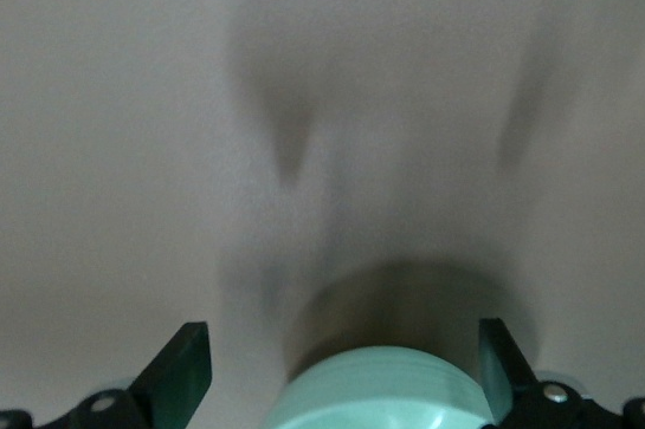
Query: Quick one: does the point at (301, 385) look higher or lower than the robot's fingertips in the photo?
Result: In the photo, the point at (301, 385) appears lower than the robot's fingertips.
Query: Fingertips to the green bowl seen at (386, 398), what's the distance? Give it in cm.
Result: Something like 3.4 centimetres.
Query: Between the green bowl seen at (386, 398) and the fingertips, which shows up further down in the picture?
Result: The green bowl seen at (386, 398) is further down in the picture.
